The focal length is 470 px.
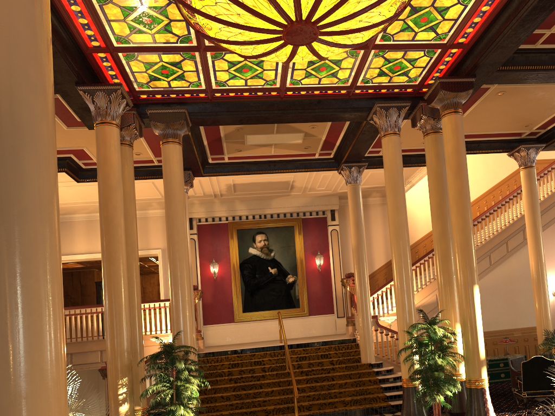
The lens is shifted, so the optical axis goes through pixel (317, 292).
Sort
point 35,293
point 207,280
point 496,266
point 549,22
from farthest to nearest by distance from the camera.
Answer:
point 207,280 → point 496,266 → point 549,22 → point 35,293

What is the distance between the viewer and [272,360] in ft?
38.4

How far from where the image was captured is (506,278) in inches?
535

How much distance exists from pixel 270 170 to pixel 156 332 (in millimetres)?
11851

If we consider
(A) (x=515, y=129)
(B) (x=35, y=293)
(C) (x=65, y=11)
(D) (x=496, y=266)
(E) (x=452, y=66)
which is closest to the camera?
(B) (x=35, y=293)

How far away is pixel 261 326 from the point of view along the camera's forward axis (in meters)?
16.1

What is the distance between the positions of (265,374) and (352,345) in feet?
8.17

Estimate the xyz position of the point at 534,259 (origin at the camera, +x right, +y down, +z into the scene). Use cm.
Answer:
(533, -78, 1147)

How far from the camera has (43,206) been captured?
2.45m

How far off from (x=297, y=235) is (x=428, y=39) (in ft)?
31.9

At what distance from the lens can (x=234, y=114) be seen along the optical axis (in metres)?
8.50

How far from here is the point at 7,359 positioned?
2.30 metres

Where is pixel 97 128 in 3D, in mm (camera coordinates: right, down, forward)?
(-3327, -2483, 7139)

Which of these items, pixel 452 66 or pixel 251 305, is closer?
pixel 452 66

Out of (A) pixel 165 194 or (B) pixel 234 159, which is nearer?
(A) pixel 165 194

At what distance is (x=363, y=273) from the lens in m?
11.6

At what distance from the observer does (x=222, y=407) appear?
10.1 m

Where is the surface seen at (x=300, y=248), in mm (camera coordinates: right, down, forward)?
(-510, -1514, 16375)

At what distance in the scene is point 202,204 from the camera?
1572 centimetres

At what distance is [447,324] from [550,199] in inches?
304

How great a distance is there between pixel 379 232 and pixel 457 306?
29.2ft

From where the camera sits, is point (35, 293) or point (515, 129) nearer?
point (35, 293)

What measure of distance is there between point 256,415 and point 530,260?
7.48m
